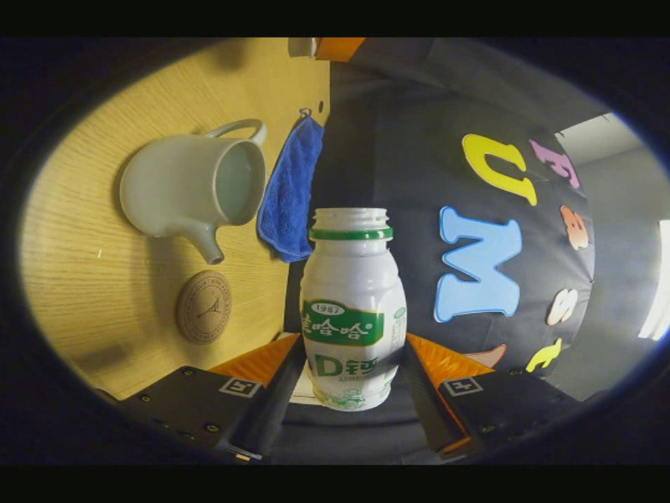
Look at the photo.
Q1. Set the gripper width for the bottle: how wide is it? Roughly is fine.
A1. Approximately 5 cm.

Q2. Compute the depth of the bottle in camera coordinates. Roughly is fine.
A2. Approximately 10 cm.

